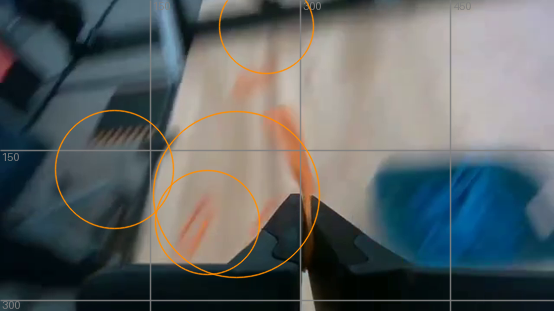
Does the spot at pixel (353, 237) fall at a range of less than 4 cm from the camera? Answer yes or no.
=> No
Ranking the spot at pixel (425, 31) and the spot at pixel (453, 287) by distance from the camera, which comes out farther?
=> The spot at pixel (425, 31)
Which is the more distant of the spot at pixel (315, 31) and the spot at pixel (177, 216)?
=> The spot at pixel (315, 31)
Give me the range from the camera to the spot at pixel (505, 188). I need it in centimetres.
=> Roughly 27.2 cm
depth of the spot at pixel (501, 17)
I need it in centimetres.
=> Roughly 50.7 cm
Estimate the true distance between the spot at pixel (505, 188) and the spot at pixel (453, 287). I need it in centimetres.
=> Roughly 31.0 cm
